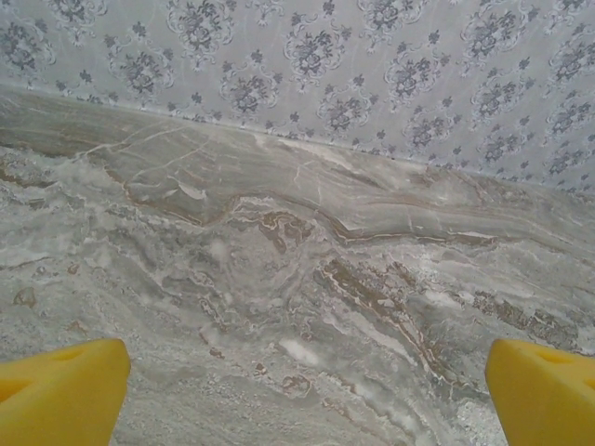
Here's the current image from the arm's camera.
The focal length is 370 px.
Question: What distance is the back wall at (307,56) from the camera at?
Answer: 385 millimeters.

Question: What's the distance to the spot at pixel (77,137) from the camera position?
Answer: 355 millimeters.

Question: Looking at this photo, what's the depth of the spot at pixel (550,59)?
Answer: 404 millimeters.

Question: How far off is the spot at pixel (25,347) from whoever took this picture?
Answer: 236 millimeters.

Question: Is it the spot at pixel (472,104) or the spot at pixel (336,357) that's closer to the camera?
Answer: The spot at pixel (336,357).

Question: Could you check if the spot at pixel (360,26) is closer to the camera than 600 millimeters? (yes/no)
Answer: Yes.

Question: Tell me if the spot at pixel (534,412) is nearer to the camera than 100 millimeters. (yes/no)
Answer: Yes.

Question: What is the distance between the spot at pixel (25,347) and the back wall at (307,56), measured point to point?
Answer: 351 millimeters.

